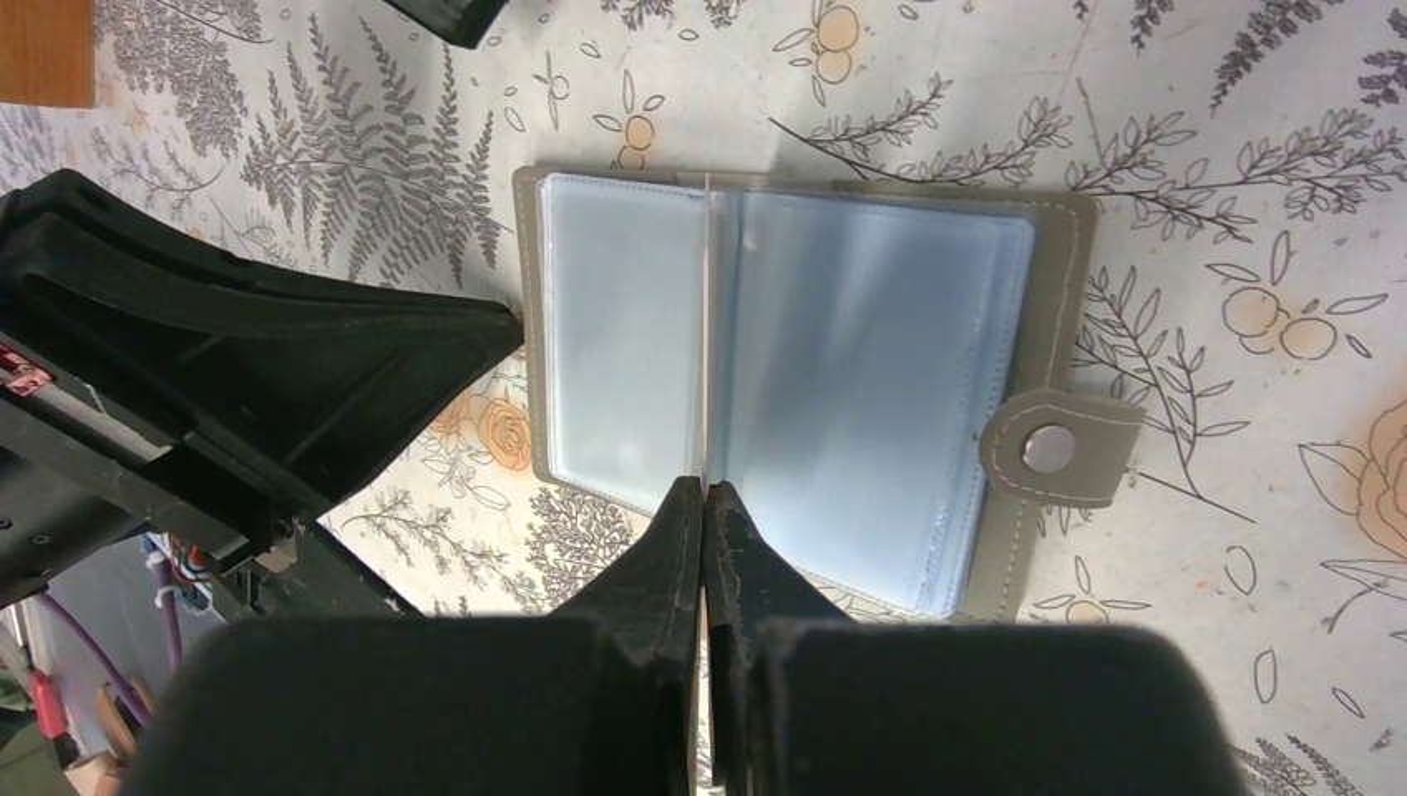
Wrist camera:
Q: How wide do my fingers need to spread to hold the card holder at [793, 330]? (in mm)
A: 103 millimeters
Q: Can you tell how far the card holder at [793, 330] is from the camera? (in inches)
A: 7.3 inches
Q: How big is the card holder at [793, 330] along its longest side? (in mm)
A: 173 millimeters
